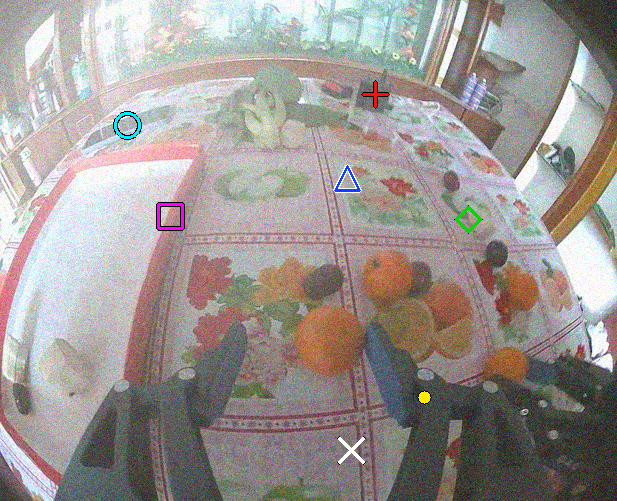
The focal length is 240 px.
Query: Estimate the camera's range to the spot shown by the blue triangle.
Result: about 21.9 cm
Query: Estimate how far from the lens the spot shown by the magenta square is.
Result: about 13.4 cm
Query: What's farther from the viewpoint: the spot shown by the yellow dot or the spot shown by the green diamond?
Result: the spot shown by the green diamond
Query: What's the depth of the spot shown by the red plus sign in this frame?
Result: about 32.3 cm
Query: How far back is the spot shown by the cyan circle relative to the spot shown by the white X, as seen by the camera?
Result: about 14.7 cm
